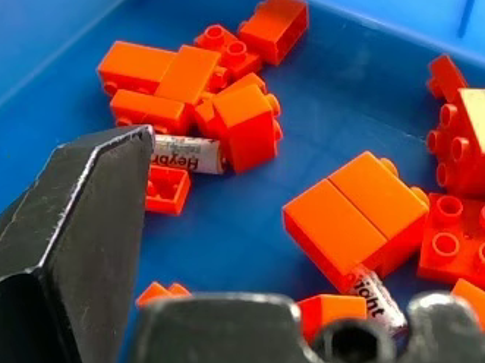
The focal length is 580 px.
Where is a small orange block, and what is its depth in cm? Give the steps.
Location: (277, 25)
Edges: (256, 9), (296, 41)
Size in the image = √((296 - 256)² + (41 - 9)²) = 51 px
Actual size ≈ 2.3 cm
Distance from the camera = focal length × actual size / size in the image = 580 × 2.3 / 51 = 26.2 cm
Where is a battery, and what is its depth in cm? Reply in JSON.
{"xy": [198, 155], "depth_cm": 22.0}
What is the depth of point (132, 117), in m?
0.233
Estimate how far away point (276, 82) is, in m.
0.256
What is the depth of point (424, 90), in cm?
25.0
